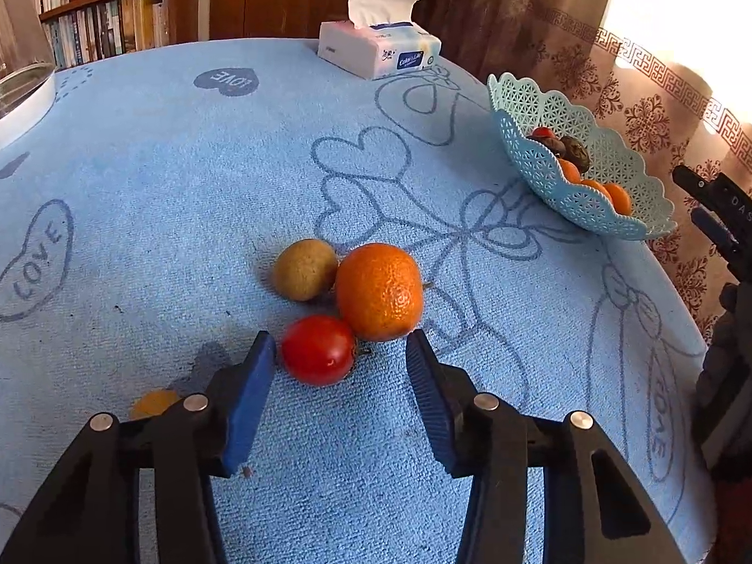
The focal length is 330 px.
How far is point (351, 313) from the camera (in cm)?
12.1
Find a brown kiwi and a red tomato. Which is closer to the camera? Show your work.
Brown kiwi: pixel (305, 269), depth: about 13.2 cm
Red tomato: pixel (318, 349), depth: about 11.0 cm
Compare the depths: 11.0 < 13.2
Answer: red tomato
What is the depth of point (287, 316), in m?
0.139
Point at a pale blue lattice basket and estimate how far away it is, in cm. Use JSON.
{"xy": [534, 155], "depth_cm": 18.5}
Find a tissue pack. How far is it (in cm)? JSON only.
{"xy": [380, 46], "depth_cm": 28.9}
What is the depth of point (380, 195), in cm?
19.6
